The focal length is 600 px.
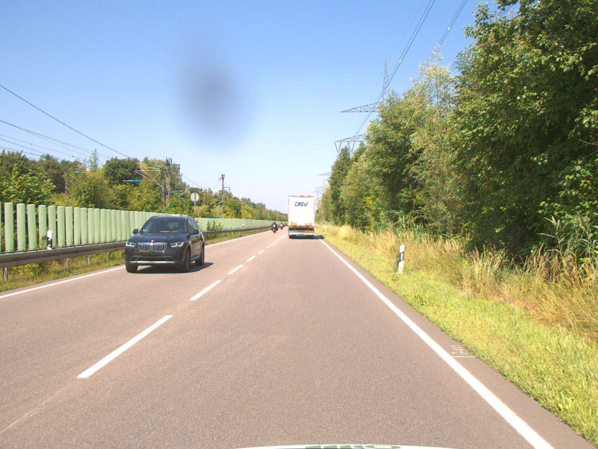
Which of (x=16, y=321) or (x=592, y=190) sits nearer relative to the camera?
(x=16, y=321)

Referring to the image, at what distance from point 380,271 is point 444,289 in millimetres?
4779

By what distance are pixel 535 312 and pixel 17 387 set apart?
7.71 m

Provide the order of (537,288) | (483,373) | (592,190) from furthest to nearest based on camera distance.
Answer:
(592,190) > (537,288) > (483,373)

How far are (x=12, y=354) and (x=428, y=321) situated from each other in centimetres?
585

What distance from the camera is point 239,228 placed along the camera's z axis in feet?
243

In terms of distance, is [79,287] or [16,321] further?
[79,287]

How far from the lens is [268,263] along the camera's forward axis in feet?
72.9

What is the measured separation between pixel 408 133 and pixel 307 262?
13.6 meters

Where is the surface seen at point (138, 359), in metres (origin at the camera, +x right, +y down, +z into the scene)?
(-1.79, 1.43, 6.81)

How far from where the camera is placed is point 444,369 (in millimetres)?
6219

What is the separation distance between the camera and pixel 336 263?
23.0 meters

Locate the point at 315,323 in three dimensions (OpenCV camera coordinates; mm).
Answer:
(250, 1437, 9256)

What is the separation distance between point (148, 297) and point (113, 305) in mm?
1287

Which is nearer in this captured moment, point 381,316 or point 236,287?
point 381,316

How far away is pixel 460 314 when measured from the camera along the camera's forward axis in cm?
922

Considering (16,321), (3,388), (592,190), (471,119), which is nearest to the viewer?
(3,388)

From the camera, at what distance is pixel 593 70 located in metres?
11.8

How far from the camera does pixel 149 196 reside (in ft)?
128

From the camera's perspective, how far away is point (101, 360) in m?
6.80

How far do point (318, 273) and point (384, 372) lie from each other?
12.2 meters

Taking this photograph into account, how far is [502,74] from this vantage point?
45.9 ft

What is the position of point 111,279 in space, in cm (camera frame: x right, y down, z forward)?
(-502, 140, 1638)
